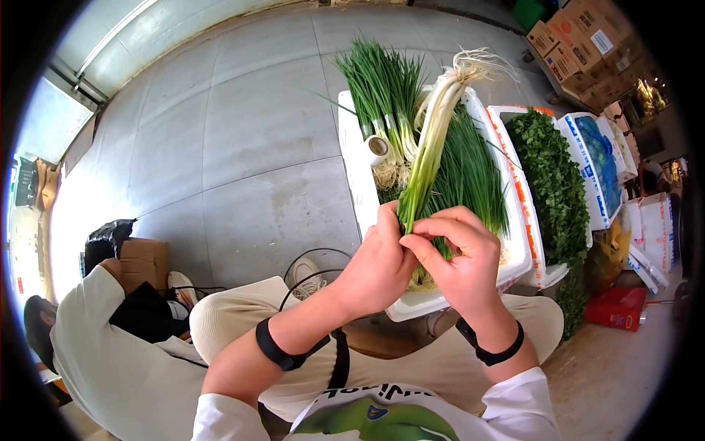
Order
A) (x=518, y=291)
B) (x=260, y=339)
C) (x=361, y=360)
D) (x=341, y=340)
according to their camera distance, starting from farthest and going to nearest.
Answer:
(x=518, y=291), (x=341, y=340), (x=361, y=360), (x=260, y=339)

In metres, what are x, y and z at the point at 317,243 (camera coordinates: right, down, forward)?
(-0.122, 0.051, 0.774)

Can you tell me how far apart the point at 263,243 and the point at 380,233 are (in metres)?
0.637

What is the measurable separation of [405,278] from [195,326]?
335 mm

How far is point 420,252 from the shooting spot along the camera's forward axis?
212mm

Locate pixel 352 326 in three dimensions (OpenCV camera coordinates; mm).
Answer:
(-1, 317, 689)

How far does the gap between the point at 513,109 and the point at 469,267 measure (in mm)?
720

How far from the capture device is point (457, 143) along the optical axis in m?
0.546

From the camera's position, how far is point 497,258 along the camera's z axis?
0.192m

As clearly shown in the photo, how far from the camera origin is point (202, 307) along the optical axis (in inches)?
11.76

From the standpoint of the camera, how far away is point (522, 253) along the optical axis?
0.501 meters

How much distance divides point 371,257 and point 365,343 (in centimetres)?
47.6

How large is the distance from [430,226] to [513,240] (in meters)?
0.510

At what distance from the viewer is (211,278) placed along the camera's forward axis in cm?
73.5

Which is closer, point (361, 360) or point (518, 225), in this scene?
point (361, 360)

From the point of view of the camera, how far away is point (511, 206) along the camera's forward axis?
520 mm

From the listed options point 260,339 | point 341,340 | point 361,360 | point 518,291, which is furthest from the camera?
point 518,291

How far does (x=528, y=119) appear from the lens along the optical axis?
21.08 inches

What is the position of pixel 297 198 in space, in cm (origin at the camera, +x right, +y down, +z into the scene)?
(-19.9, -11.0, 79.0)

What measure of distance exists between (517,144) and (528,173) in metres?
0.128

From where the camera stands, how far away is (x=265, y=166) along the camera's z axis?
2.594 ft

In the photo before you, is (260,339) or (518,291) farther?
(518,291)
